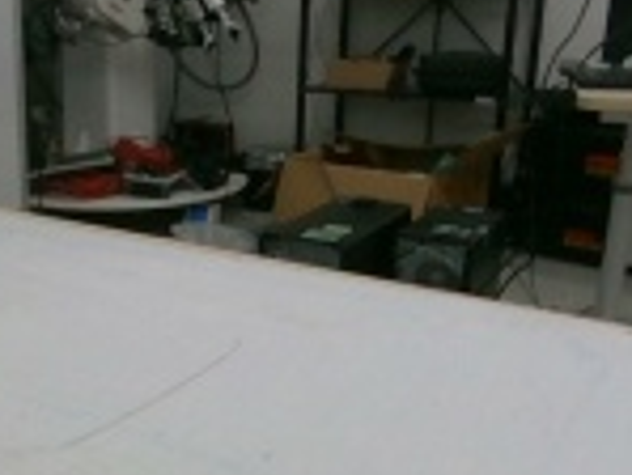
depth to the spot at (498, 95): 9.9 ft.
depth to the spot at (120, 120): 10.7 ft.
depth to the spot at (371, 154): 10.0 ft.
